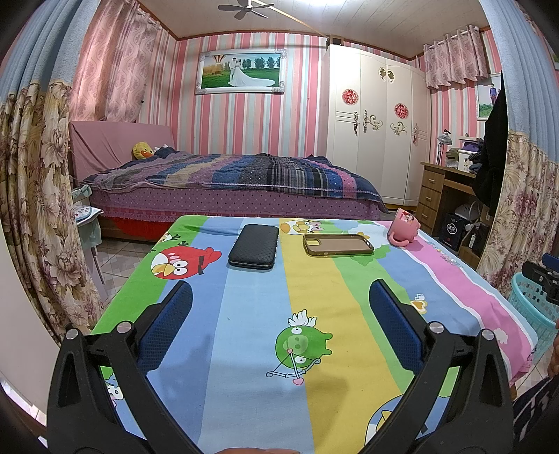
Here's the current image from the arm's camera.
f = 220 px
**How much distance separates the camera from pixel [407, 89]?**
2.19 m

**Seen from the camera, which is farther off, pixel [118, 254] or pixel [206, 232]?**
Pixel [118, 254]

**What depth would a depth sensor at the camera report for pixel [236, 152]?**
3.06 m

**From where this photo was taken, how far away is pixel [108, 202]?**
1.18 m

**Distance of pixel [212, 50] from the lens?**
2.46 m

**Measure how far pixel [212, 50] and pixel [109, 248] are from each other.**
3.15 m

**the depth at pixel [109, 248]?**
1.26 m

